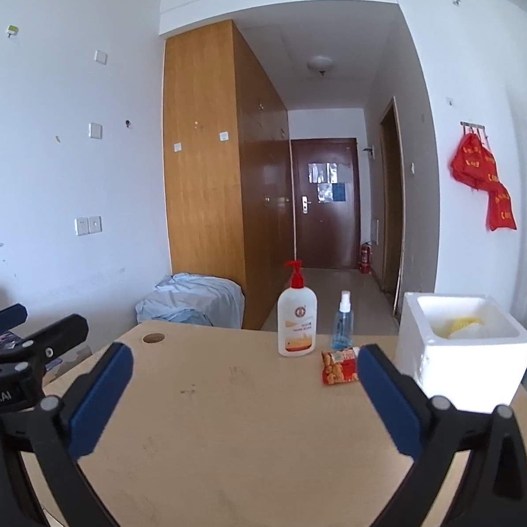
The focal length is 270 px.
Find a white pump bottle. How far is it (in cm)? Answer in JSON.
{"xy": [296, 320], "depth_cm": 50.6}
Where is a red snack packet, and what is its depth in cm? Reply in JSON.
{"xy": [339, 366], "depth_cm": 44.0}
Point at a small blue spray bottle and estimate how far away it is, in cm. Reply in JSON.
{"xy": [343, 325], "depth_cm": 51.6}
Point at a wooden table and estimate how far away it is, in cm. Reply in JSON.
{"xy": [226, 444], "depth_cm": 31.4}
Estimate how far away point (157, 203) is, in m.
1.792
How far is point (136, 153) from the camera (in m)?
1.524
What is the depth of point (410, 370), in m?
0.281
